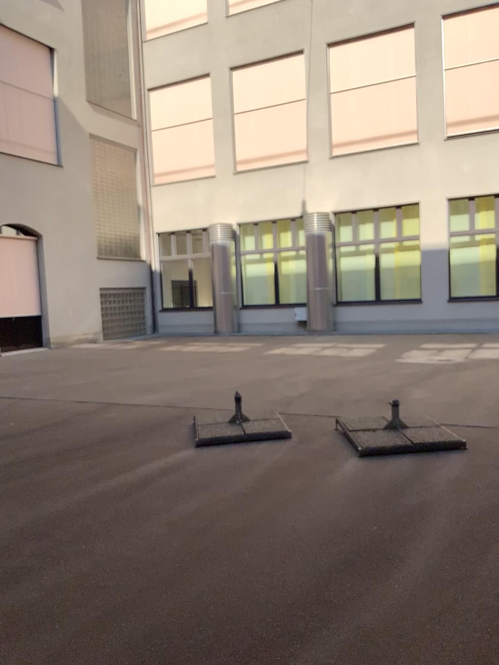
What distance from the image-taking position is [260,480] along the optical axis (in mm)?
4059

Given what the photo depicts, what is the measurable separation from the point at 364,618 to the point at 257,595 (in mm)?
497

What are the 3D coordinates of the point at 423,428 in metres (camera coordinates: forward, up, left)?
(4.89, -0.85, -1.51)

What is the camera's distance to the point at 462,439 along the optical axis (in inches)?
183

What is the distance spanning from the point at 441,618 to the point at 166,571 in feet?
4.34

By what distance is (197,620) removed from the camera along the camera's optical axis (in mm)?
2422

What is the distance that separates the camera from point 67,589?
273 cm

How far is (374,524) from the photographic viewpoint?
3248mm

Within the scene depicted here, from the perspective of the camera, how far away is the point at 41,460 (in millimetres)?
4859

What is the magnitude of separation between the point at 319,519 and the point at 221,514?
62cm

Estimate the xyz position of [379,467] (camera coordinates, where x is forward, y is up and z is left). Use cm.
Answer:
(417, -102, -96)

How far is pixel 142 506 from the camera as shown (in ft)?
12.2

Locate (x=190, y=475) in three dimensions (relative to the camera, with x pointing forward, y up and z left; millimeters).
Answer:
(4266, -1099, 461)

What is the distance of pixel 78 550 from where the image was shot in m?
3.12

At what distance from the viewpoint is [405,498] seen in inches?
141
